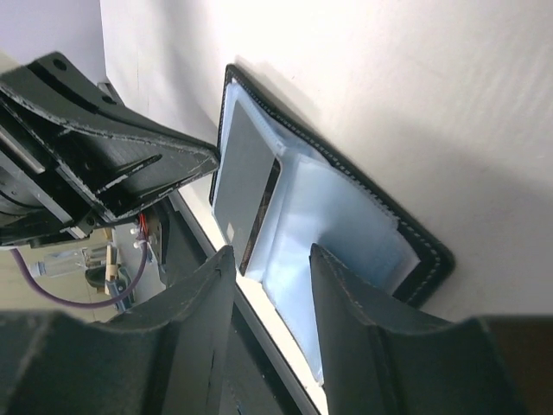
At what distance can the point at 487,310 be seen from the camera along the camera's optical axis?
0.100 m

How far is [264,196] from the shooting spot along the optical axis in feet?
0.549

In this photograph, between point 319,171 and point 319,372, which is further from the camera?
point 319,372

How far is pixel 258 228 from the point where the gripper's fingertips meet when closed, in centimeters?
3.1

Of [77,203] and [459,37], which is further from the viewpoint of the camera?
[77,203]

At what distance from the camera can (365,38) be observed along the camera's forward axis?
120 millimetres

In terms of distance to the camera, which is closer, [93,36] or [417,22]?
[417,22]

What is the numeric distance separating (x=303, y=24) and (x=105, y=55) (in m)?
0.532

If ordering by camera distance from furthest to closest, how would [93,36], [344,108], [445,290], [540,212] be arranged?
1. [93,36]
2. [344,108]
3. [445,290]
4. [540,212]

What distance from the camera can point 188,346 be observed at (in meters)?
0.067

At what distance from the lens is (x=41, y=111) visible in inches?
6.88

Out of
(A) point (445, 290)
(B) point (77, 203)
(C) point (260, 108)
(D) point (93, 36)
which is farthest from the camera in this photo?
(D) point (93, 36)

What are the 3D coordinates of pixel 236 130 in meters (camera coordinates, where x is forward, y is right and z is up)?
(0.184, -0.022, 0.044)

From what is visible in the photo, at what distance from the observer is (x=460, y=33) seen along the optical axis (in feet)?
0.307

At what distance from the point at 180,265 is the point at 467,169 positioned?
0.312 m

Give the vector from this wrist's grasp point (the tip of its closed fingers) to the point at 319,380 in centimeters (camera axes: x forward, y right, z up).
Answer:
(1.8, 2.2, -6.7)

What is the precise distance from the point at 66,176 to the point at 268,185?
0.427ft

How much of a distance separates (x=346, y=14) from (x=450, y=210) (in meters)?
0.081

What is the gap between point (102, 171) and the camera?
21.0 centimetres

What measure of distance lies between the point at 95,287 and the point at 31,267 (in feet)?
7.009

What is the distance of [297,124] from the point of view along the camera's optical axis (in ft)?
0.506

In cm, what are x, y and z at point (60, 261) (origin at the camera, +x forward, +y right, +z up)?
(77.4, -50.2, -11.5)

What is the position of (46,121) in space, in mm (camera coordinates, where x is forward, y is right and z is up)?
(186, -129, 50)

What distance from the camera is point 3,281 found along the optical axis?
2015 mm

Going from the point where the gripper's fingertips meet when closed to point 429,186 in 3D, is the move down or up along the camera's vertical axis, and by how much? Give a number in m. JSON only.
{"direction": "up", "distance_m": 0.026}

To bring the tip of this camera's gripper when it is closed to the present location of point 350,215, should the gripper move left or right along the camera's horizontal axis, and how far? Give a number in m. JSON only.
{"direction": "right", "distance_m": 0.030}
